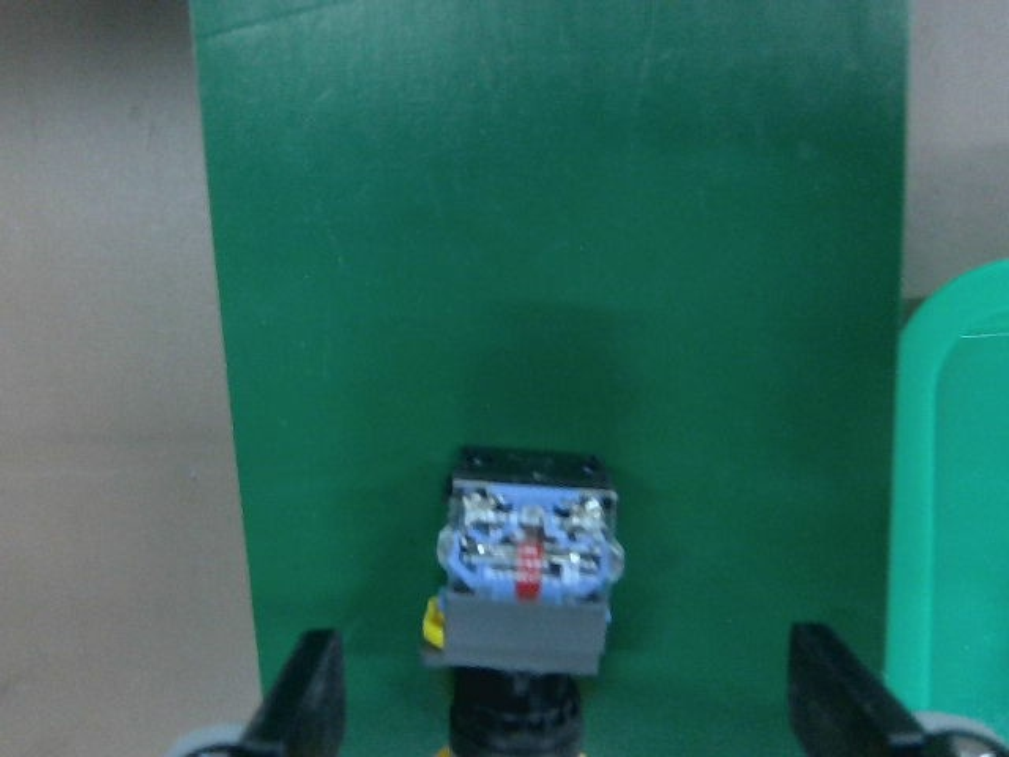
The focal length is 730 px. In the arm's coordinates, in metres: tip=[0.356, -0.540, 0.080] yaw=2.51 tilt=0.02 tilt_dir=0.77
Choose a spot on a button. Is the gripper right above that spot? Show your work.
Button: at (527, 574)
Going straight down, the gripper lands at: (563, 647)
Error right in the picture ≈ -0.007 m
Error up in the picture ≈ 0.022 m
Picture right, in the arm's axes = (cos(yaw), sin(yaw)) = (cos(2.51), sin(2.51)) = (-0.807, 0.590)
Picture up, in the arm's axes = (-sin(yaw), cos(yaw)) = (-0.590, -0.807)
Move = error right · picture right + error up · picture up = -0.007 · (-0.807, 0.590) + 0.022 · (-0.590, -0.807) = (-0.007, -0.022) m
Goal = tip + move = (0.356, -0.540) + (-0.007, -0.022) = (0.349, -0.562) m
Distance to move = √((-0.007)² + (-0.022)²) = 0.023 m
Lined up (within 0.02 m)? 0.023 ≥ 0.02, so no
